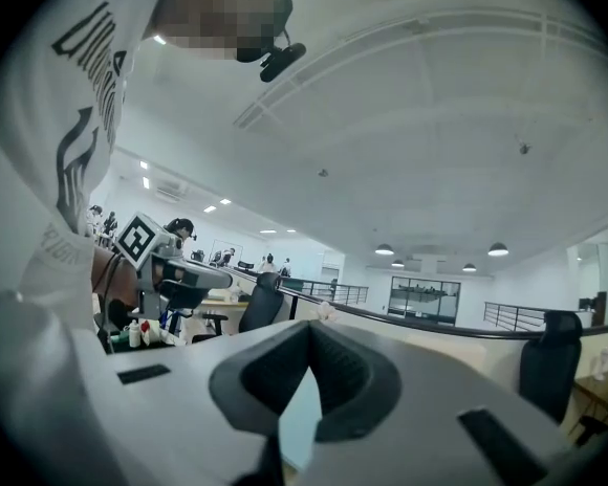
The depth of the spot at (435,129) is 64.8 in.
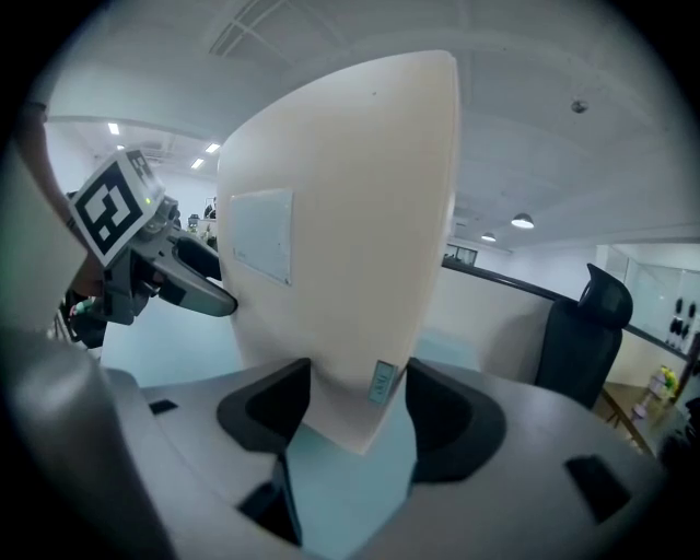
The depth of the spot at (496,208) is 162.0 in.
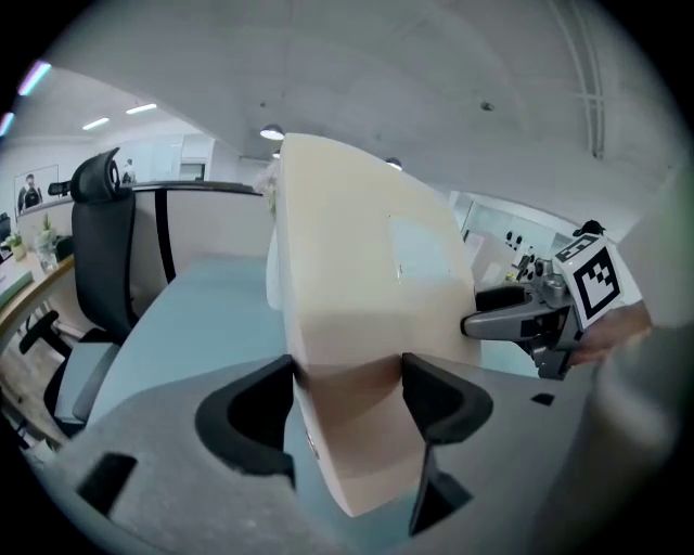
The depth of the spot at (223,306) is 13.2 in.
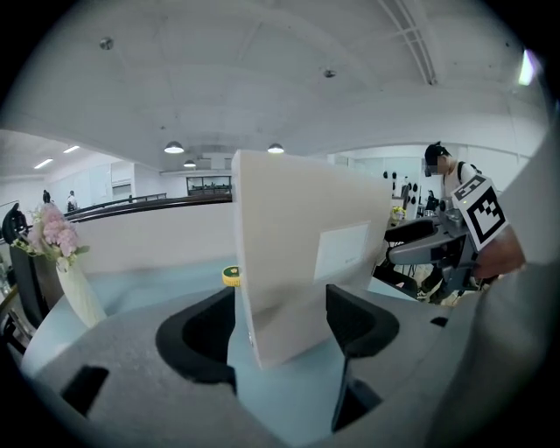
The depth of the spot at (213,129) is 154.8 in.
